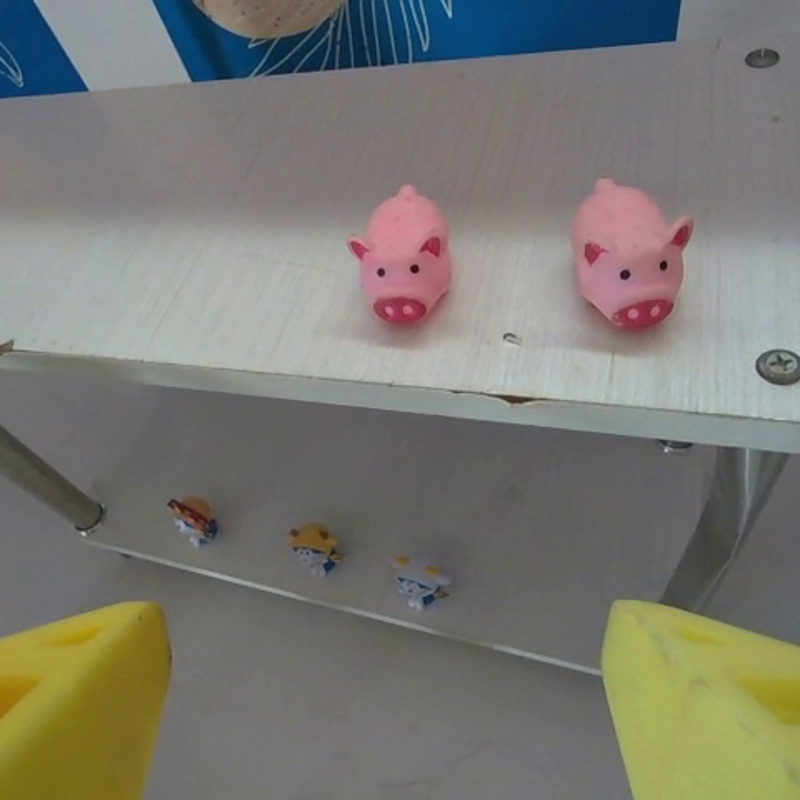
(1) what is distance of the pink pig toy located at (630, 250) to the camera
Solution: Looks like 7.5 inches.
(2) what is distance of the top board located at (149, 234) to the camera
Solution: Looks like 11.8 inches.
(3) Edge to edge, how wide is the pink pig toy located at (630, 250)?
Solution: I'd put it at 1.4 inches.
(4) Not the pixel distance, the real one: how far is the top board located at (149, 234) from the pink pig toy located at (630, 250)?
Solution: Somewhere around 8.3 inches.
